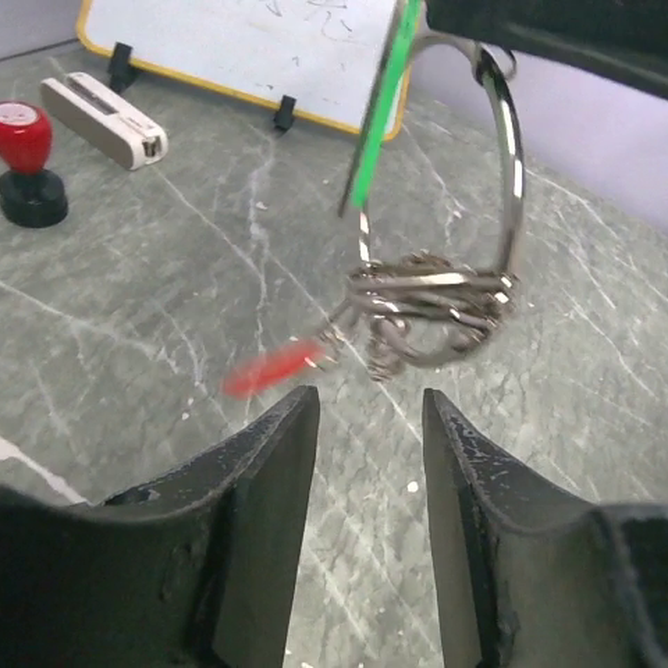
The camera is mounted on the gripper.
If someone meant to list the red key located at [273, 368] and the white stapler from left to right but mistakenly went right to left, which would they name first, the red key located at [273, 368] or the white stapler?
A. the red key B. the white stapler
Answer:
A
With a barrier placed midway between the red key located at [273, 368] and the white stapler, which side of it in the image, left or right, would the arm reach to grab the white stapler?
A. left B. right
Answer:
A
